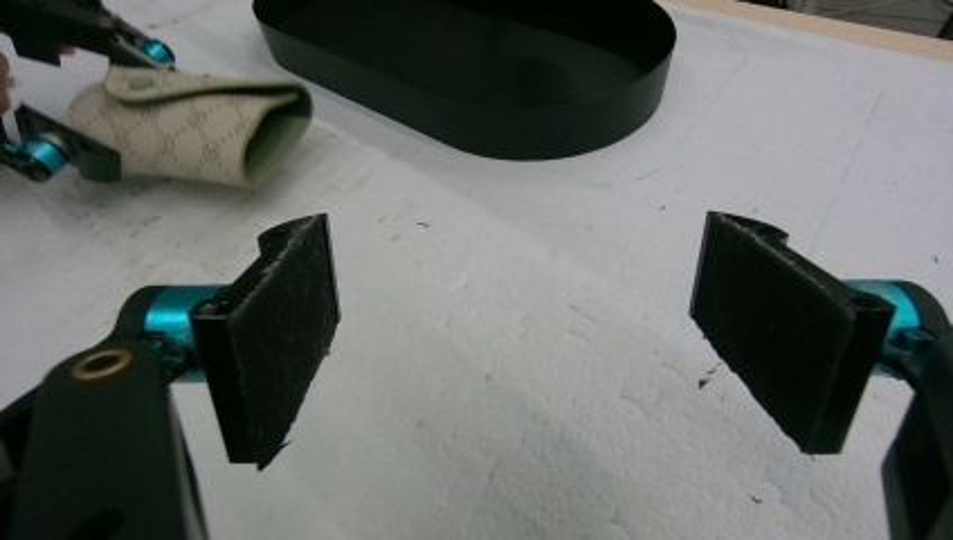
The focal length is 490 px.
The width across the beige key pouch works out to 0.047 meters.
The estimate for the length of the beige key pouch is 0.107 meters.
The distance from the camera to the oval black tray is 0.290 meters.
